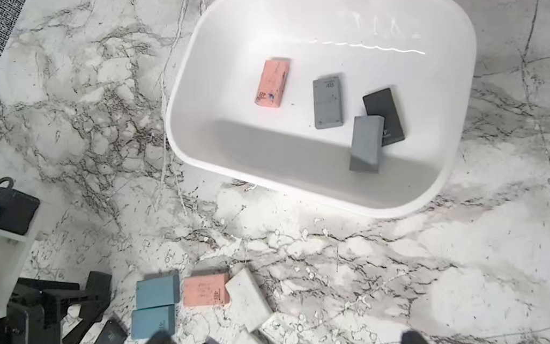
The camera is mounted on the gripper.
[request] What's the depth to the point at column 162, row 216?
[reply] About 39.6 cm
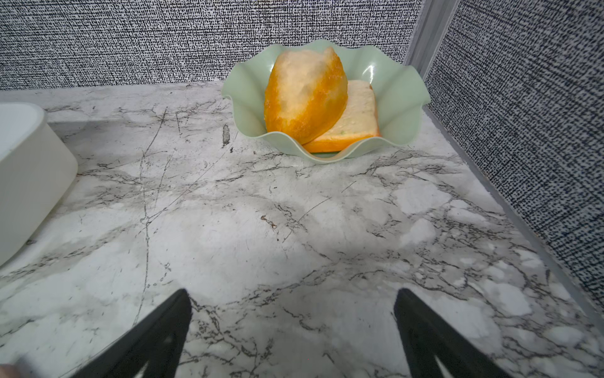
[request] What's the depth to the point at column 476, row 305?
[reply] About 16.0 cm
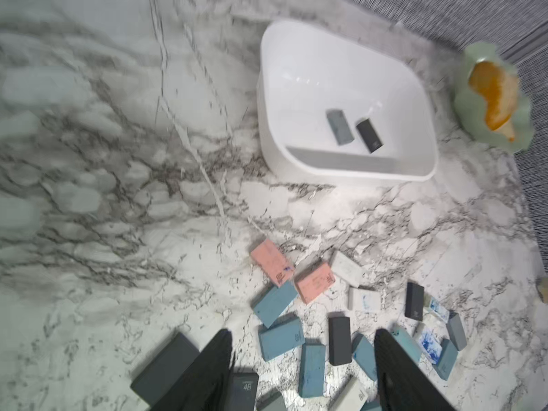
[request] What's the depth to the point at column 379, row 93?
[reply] About 33.6 cm
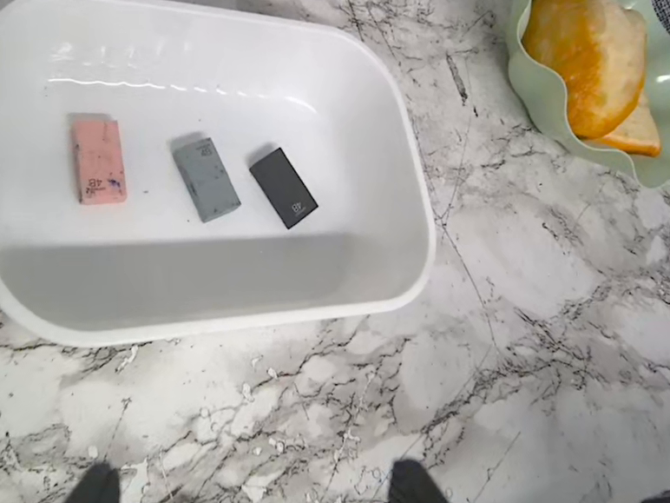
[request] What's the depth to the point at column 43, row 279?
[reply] About 27.4 cm
